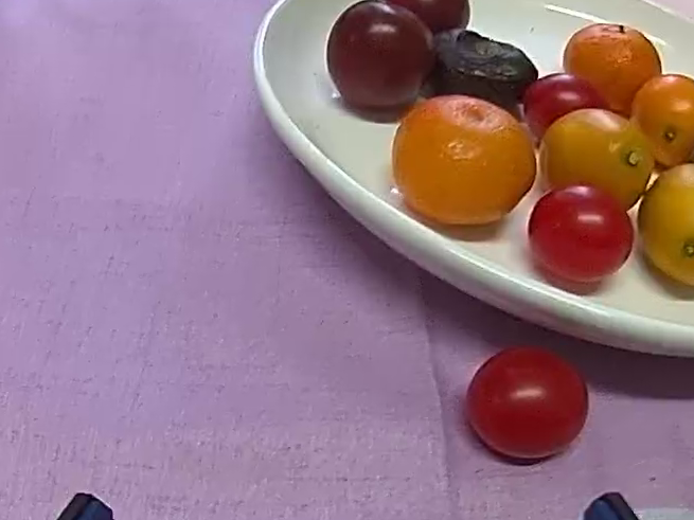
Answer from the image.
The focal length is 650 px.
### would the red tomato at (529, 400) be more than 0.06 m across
no

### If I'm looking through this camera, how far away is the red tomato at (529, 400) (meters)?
0.15

